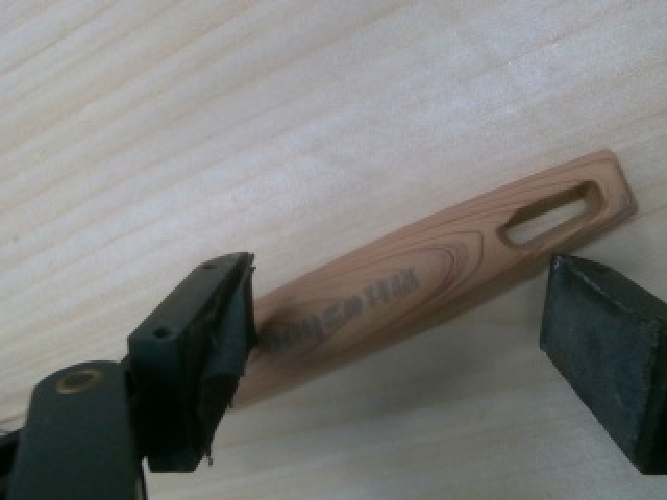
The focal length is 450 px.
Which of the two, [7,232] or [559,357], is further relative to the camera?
[7,232]

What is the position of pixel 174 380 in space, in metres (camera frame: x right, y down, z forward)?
(-0.023, 0.019, 0.067)

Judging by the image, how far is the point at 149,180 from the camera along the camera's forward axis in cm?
13.6

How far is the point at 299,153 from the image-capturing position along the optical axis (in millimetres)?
123

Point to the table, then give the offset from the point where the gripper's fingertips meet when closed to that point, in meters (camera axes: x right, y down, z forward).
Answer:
(228, 103), offset (-0.043, -0.047, 0.015)

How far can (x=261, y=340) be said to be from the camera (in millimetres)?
110

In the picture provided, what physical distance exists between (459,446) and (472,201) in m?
0.07

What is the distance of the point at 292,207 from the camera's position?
0.12 m

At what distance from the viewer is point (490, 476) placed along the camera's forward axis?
121mm

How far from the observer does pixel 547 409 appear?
0.12 metres

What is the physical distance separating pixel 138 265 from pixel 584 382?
0.399 ft

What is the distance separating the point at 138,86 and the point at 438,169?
0.09 metres

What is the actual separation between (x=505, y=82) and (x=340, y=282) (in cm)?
6.5

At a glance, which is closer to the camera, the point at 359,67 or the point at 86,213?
the point at 359,67

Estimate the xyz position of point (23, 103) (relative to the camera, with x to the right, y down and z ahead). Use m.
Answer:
(-0.096, -0.046, 0.145)

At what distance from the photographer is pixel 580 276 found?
0.259 feet

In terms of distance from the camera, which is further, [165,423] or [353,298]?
[353,298]

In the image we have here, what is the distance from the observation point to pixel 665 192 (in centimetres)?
10.1
